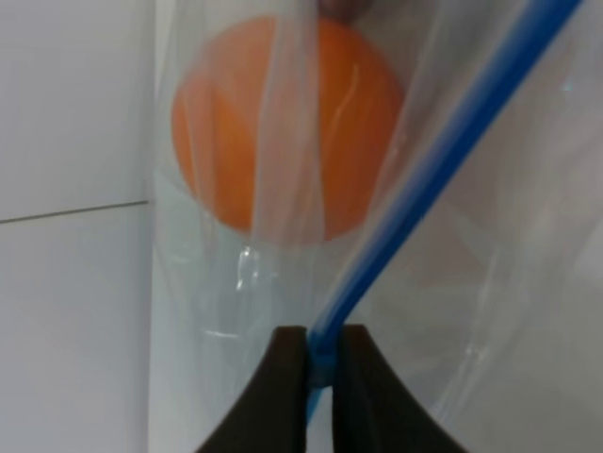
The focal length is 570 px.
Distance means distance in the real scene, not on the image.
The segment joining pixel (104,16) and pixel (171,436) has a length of 24.6 cm.
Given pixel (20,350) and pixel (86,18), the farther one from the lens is pixel (20,350).
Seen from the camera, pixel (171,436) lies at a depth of 35.5 cm.
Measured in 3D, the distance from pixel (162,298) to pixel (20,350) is 12.3 cm.
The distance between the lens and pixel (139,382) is 38.1 cm.
